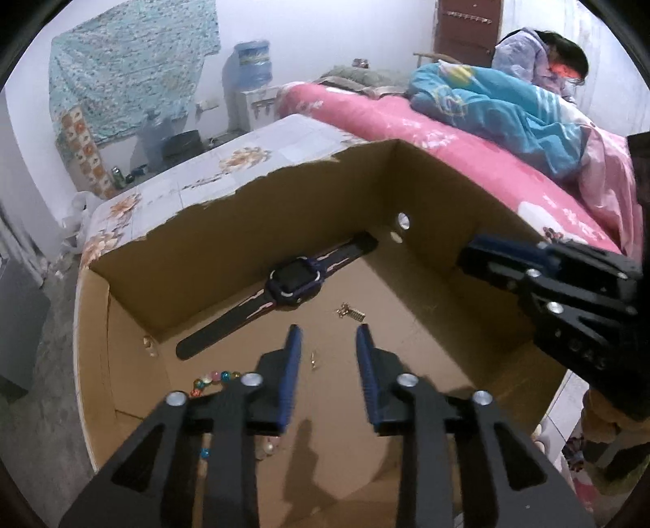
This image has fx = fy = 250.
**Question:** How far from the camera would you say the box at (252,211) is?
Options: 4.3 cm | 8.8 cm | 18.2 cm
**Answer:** 18.2 cm

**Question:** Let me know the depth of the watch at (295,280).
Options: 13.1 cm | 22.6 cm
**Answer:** 22.6 cm

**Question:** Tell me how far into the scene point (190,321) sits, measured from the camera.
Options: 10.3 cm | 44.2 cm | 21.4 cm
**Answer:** 21.4 cm

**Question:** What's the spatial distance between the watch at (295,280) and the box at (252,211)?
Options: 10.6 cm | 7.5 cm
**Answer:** 7.5 cm

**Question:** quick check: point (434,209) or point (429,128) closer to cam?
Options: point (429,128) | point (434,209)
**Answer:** point (434,209)

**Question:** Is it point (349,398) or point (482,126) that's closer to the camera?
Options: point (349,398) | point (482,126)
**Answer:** point (349,398)

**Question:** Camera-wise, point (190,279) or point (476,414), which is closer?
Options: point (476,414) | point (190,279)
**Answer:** point (476,414)

